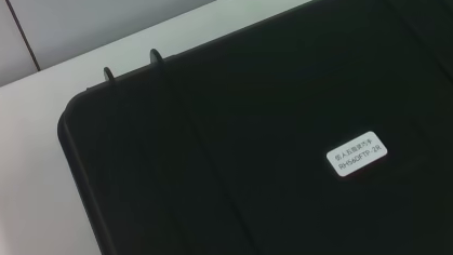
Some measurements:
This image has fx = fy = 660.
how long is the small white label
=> 1.1 inches
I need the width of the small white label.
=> 0.6 inches
